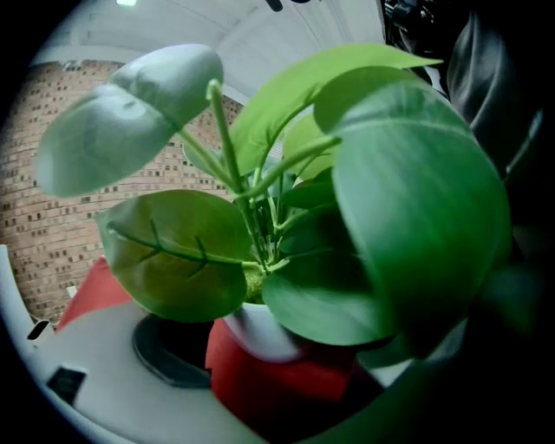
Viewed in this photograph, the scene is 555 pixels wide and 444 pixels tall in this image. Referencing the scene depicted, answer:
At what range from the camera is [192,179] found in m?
1.344

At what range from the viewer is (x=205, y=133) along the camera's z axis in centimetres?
143.0

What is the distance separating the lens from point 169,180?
1.132 metres
